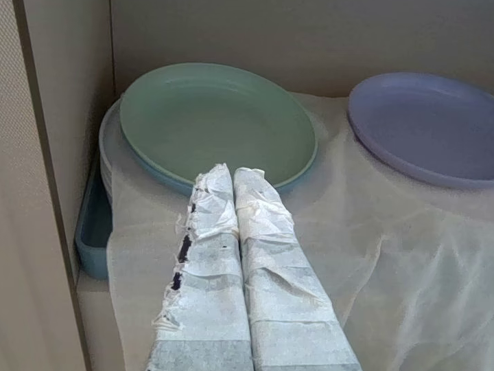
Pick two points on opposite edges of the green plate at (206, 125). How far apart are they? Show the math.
Real size ≈ 18.8 cm
Edge pixels: (121, 127), (311, 124)
Size in pixels = √((311 - 121)² + (127 - 124)²) = 190 px
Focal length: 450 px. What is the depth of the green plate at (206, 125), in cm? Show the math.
Depth = focal length × real size / size in pixels = 450 × 18.8 / 190 = 44.5 cm
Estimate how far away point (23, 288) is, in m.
0.34
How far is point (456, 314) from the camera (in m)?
0.41
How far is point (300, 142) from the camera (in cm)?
43.2
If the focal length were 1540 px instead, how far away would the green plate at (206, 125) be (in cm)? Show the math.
Depth = focal length × real size / size in pixels = 1540 × 18.8 / 190 = 152.4 cm
